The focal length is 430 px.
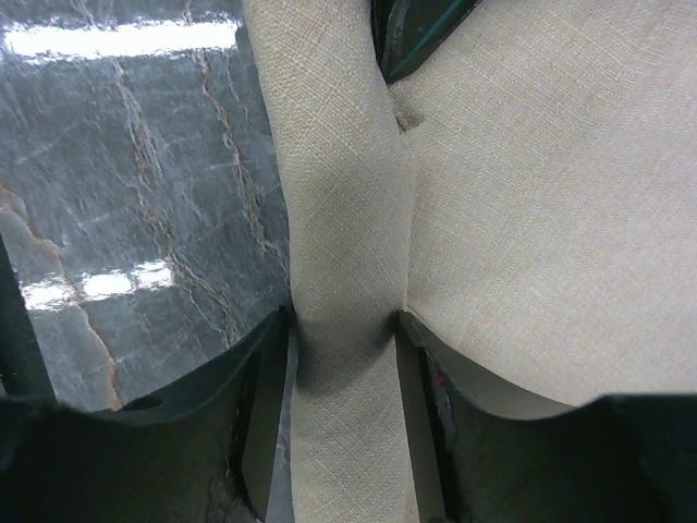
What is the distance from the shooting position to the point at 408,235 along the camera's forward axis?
145 millimetres

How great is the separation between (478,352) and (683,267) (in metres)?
0.113

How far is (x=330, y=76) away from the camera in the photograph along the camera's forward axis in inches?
4.31

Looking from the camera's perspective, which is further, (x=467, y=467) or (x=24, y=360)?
(x=24, y=360)

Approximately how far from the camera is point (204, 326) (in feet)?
0.482

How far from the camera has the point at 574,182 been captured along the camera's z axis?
171mm

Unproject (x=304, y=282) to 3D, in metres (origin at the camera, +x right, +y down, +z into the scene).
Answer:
(-0.013, 0.006, 0.132)

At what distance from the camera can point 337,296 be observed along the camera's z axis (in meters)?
0.133

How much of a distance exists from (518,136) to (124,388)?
0.549 ft

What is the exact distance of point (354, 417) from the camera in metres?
0.149

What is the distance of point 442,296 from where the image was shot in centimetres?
16.8

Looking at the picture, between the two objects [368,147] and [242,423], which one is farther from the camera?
[368,147]

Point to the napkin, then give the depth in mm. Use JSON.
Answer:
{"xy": [339, 218], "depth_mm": 123}

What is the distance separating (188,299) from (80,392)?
48 mm

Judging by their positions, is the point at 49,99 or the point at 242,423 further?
the point at 49,99

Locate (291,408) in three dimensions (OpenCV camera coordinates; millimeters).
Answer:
(-20, 53, 155)

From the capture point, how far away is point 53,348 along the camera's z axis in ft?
0.445

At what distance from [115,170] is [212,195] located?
0.029 metres
